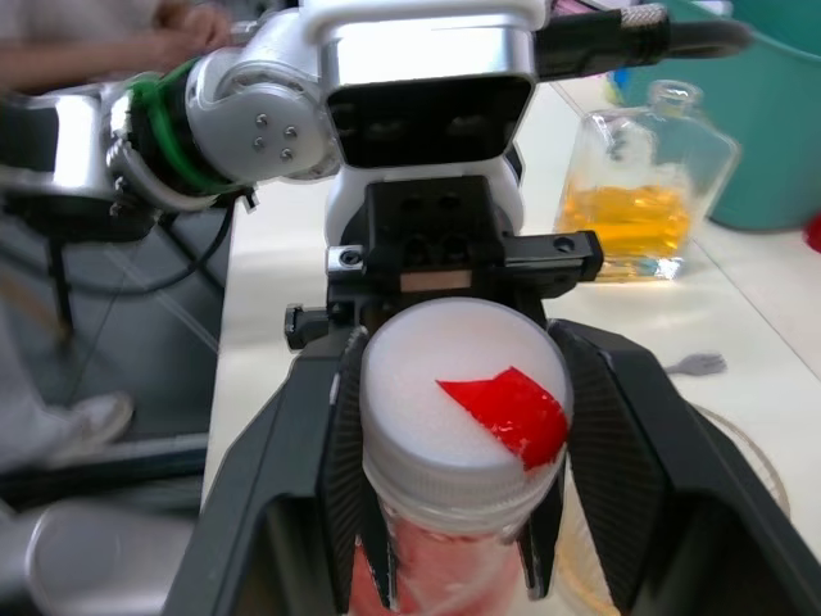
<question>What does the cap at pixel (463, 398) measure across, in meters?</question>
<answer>Somewhere near 0.034 meters.</answer>
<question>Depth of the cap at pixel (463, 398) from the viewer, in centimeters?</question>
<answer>That's 8.1 centimeters.</answer>
